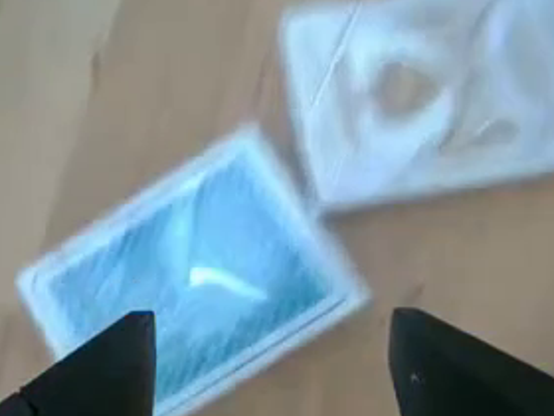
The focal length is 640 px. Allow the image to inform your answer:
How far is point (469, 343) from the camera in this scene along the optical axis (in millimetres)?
92

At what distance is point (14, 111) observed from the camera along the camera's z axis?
0.221 m

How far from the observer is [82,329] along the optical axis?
18.7cm

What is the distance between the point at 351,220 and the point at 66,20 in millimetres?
124

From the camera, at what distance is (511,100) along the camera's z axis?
0.646 feet

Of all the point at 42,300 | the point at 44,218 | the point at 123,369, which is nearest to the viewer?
the point at 123,369

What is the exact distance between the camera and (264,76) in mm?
220

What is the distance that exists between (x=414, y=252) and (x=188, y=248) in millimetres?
72

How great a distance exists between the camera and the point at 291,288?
0.189 metres

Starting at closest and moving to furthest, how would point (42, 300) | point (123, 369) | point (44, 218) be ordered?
point (123, 369), point (42, 300), point (44, 218)

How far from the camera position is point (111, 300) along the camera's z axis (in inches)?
7.44

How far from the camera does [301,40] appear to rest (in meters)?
0.202

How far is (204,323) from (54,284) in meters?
0.048

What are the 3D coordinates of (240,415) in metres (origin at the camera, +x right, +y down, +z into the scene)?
(-0.012, 0.065, 0.201)

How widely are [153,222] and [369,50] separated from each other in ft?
0.277

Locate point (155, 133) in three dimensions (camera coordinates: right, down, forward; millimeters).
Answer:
(-42, -25, 218)

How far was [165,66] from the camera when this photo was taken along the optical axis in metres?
0.222

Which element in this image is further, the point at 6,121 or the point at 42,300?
the point at 6,121

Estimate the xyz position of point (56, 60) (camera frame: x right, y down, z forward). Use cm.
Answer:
(-7.9, -5.3, 22.3)

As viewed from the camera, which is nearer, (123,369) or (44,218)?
(123,369)

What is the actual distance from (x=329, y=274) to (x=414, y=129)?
5.0cm

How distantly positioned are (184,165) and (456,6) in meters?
0.098

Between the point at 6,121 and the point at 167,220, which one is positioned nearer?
the point at 167,220
